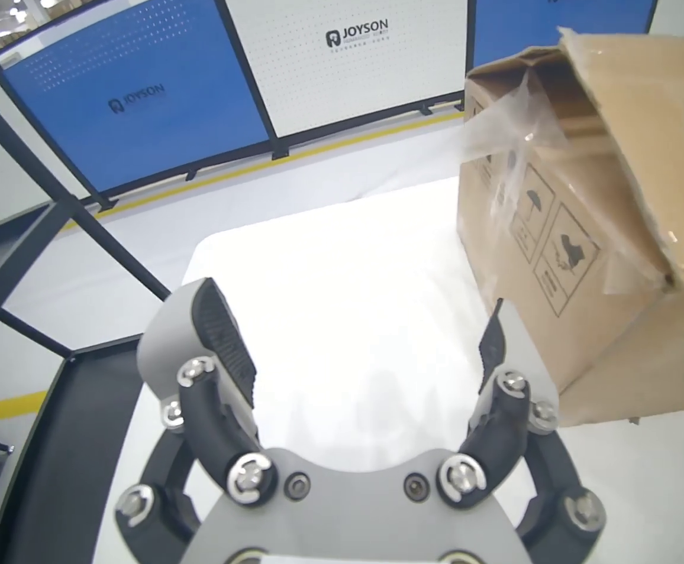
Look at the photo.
(1) What depth would a depth sensor at the camera report for the surface at x=264, y=159? Use a full sentence.
Solution: From the viewpoint of this photo, the surface at x=264, y=159 is 222.0 centimeters away.
(2) What is the Euclidean distance between the surface at x=607, y=563 and the surface at x=490, y=244? Use a full sentence.
Solution: The surface at x=490, y=244 lies at a distance from the surface at x=607, y=563 of about 22.2 centimeters.
(3) Estimate the camera's range to the surface at x=490, y=244. Use a full sentence.
Solution: The photo places the surface at x=490, y=244 at a depth of 22.7 centimeters.
(4) Give the depth of the surface at x=515, y=333 relative to the camera. Use a full sentence.
Solution: The range from the camera to the surface at x=515, y=333 is 9.5 centimeters.
